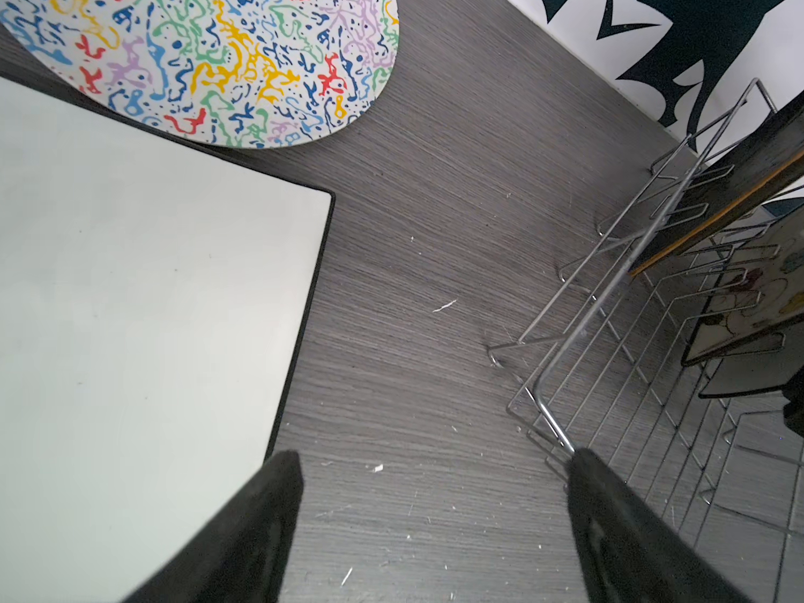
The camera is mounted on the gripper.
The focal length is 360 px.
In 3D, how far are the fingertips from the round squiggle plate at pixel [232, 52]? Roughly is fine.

Distance is 27 cm.

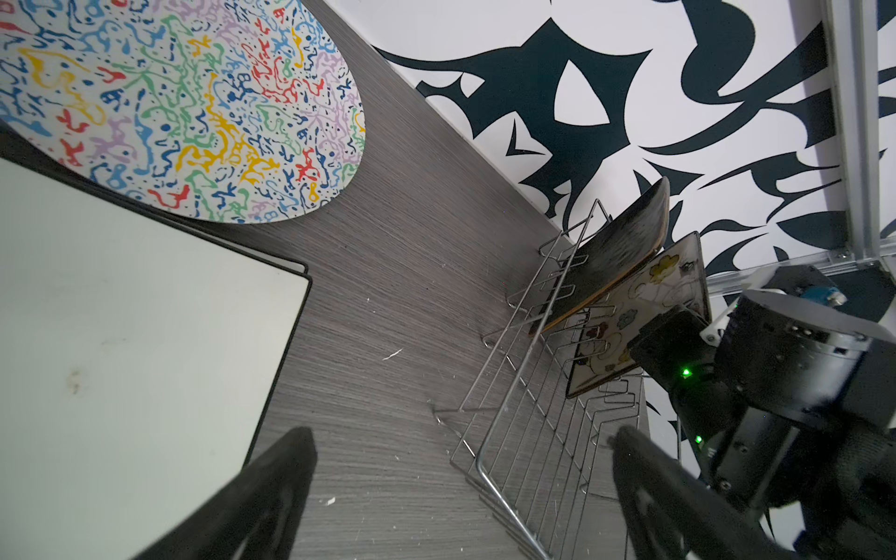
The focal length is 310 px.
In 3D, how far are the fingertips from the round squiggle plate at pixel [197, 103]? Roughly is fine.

Distance is 30 cm.

